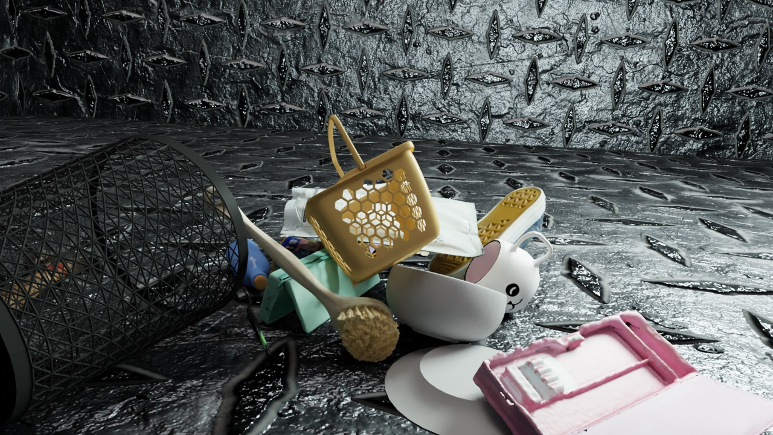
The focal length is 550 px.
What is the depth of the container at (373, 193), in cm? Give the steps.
Edge pixels: (340, 121), (341, 268)
Actual size ≈ 16.8 cm
Apparent size = √((341 - 340)² + (268 - 121)²) = 147 px
Distance = focal length · actual size / apparent size = 550 · 16.8 / 147 = 62.9 cm
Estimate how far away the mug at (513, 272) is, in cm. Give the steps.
Edge pixels: (539, 232), (493, 290)
Actual size ≈ 9.4 cm
Apparent size = √((539 - 493)² + (290 - 232)²) = 74 px
Distance = focal length · actual size / apparent size = 550 · 9.4 / 74 = 69.9 cm
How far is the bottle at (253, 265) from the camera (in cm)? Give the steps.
Edge pixels: (230, 243), (265, 288)
Actual size ≈ 7.8 cm
Apparent size = √((265 - 230)² + (288 - 243)²) = 57 px
Distance = focal length · actual size / apparent size = 550 · 7.8 / 57 = 75.3 cm
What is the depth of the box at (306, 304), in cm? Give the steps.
Edge pixels: (260, 317), (379, 276)
Actual size ≈ 16.0 cm
Apparent size = √((379 - 260)² + (317 - 276)²) = 126 px
Distance = focal length · actual size / apparent size = 550 · 16.0 / 126 = 69.8 cm
